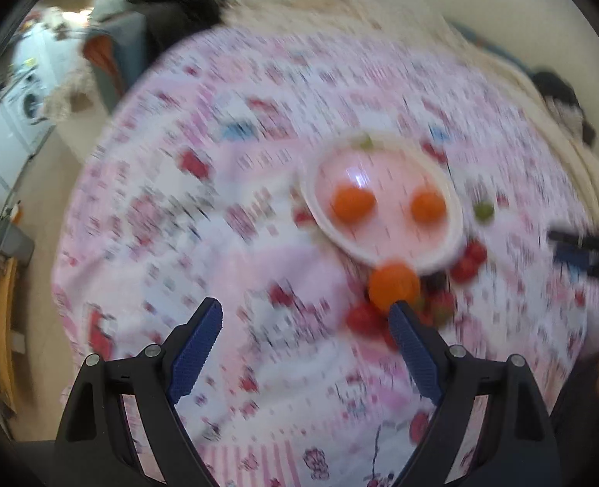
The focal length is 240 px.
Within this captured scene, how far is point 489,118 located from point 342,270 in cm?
56.9

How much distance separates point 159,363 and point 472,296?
0.279 meters

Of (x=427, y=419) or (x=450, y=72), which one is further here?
(x=450, y=72)

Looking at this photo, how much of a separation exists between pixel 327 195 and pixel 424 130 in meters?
0.224

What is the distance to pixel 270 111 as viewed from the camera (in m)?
0.294

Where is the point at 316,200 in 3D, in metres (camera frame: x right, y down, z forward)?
(0.017, -0.043, 0.233)

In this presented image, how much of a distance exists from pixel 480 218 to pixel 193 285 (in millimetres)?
348

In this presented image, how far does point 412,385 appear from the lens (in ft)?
0.487

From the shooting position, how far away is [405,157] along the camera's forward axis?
286 mm

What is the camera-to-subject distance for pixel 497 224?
256mm

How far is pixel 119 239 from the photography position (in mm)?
199

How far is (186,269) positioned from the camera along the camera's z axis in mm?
183

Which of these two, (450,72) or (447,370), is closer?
(447,370)

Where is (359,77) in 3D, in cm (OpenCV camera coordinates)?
(12.1, -34.2, 39.1)

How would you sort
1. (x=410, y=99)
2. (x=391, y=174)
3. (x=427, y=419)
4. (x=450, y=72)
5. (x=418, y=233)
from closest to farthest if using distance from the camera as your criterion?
(x=427, y=419), (x=418, y=233), (x=391, y=174), (x=410, y=99), (x=450, y=72)

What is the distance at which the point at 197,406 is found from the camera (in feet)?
0.465

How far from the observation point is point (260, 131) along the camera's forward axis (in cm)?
26.7

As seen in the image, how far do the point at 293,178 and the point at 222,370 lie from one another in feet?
0.659

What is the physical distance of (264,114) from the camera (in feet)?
0.937

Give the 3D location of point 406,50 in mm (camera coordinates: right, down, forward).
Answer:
(379, -687, 570)

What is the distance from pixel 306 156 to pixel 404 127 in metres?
0.180

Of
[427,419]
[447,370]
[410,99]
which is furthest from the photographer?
[410,99]

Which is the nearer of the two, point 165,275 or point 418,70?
point 165,275
